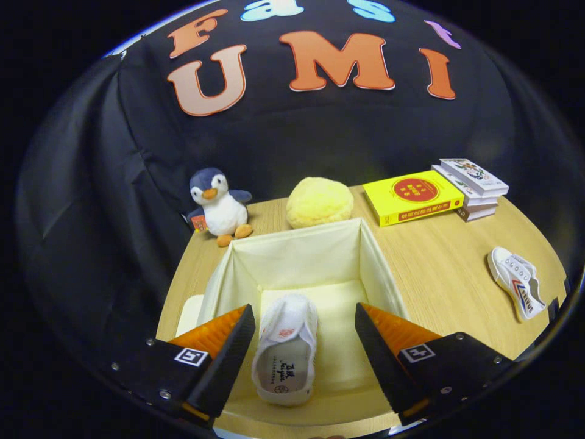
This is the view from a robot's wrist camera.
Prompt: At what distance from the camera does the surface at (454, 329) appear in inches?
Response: 7.7

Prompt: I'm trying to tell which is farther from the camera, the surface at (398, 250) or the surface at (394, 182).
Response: surface at (394, 182)

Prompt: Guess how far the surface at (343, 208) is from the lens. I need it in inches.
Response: 17.7

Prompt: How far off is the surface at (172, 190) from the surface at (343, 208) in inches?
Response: 29.8

